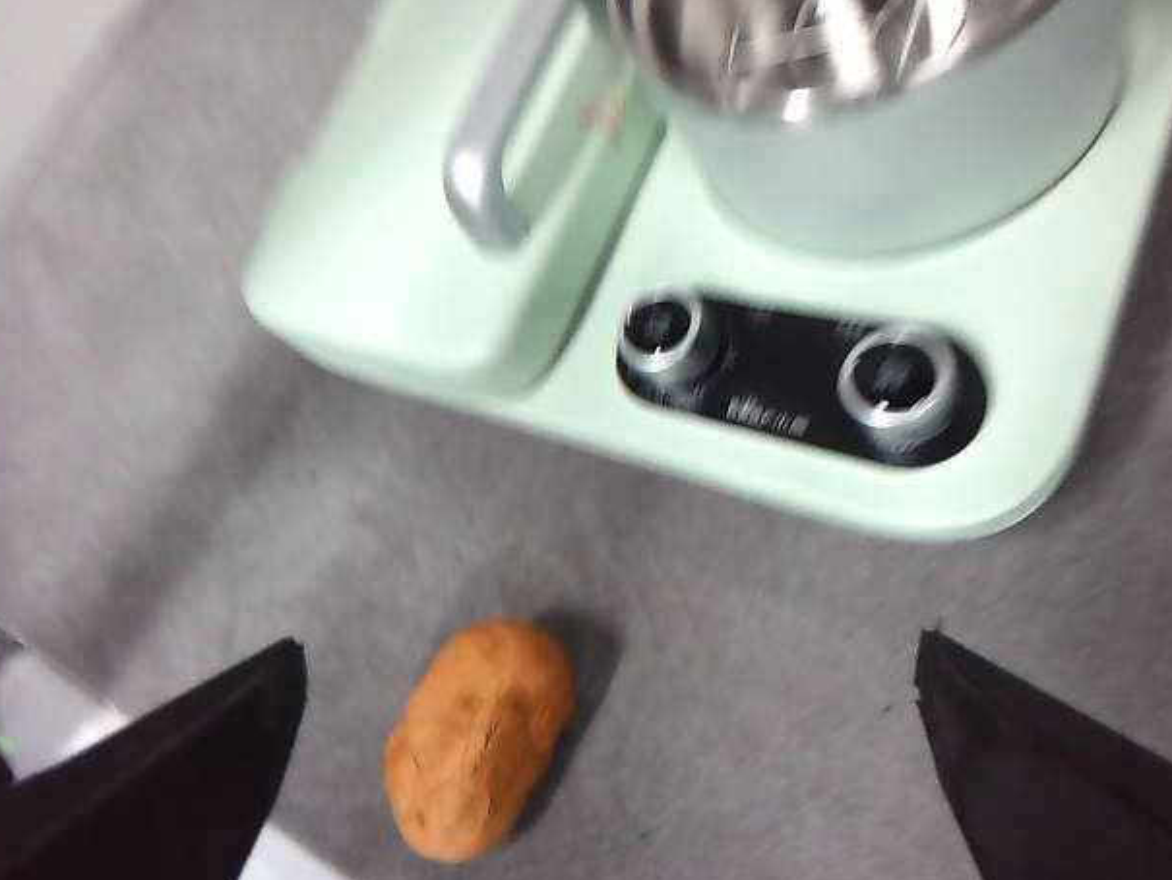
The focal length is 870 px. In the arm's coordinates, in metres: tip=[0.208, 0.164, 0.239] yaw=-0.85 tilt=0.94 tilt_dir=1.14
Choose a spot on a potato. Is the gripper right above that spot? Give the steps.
Potato: at (481, 737)
Where the gripper would land: (919, 797)
Error right in the picture ~ -0.139 m
Error up in the picture ~ 0.020 m
Picture right, in the arm's axes = (cos(yaw), sin(yaw)) = (cos(-0.85), sin(-0.85)) = (0.660, -0.751)
Picture up, in the arm's axes = (-sin(yaw), cos(yaw)) = (0.751, 0.660)
Move = error right * picture right + error up * picture up = -0.139 * (0.660, -0.751) + 0.020 * (0.751, 0.660) = (-0.077, 0.118) m
Goal = tip + move = (0.208, 0.164) + (-0.077, 0.118) = (0.131, 0.282) m
Distance to move = sqrt((-0.077)**2 + 0.118**2) = 0.141 m
Lined up (within 0.02 m)? 0.141 >= 0.02, so no
